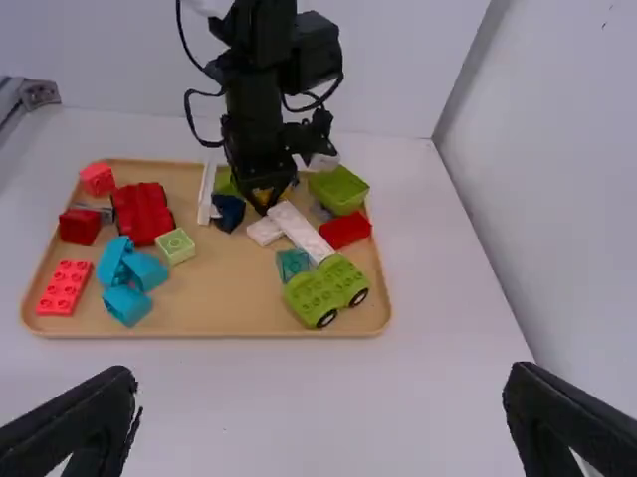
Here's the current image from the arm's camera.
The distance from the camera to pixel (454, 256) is 21.3 in.
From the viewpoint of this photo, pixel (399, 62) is 24.2 in away.
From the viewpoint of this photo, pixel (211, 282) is 17.4 in away.
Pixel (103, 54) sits 22.2 in from the camera.
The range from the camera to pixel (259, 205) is 19.5 in.
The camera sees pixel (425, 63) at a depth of 24.4 in.
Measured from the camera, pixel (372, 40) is 23.1 in away.
